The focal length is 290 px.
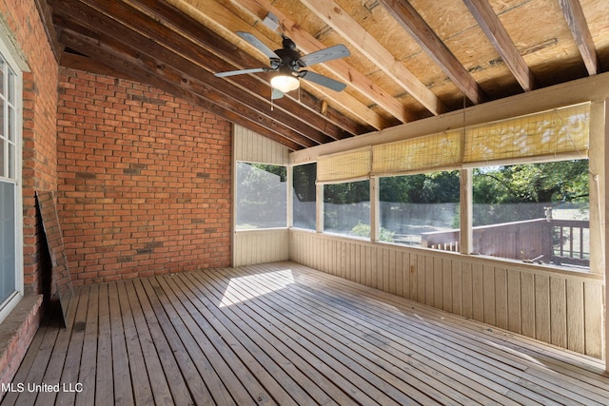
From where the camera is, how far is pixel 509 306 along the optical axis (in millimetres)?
3117

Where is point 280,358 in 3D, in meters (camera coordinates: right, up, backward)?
(-0.22, -1.40, -2.56)

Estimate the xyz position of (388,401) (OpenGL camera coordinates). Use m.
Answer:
(0.59, -1.40, -2.01)

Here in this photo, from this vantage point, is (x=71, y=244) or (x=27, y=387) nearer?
(x=27, y=387)

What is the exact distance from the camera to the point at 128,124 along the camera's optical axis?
4.85 m

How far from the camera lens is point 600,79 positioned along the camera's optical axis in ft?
8.44

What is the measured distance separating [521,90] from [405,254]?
2.43m

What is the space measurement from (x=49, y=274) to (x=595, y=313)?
5.89m

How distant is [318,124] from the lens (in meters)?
4.97

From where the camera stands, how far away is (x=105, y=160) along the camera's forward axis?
4.68 meters

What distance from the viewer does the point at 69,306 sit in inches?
143

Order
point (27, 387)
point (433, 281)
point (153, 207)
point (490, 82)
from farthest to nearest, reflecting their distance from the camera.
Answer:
point (153, 207)
point (433, 281)
point (490, 82)
point (27, 387)

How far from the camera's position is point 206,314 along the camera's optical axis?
11.5ft

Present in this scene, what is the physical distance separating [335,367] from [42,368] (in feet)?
7.99

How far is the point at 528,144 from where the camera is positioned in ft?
9.70

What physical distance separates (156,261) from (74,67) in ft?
11.0

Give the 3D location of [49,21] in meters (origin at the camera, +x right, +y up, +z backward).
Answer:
(-2.91, 2.07, -3.26)

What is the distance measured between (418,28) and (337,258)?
150 inches

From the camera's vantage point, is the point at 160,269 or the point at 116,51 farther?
the point at 160,269

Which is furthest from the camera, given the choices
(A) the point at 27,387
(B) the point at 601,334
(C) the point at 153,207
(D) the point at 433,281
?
(C) the point at 153,207

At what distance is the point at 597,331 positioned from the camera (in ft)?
8.52

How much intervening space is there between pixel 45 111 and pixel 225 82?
2.25 m
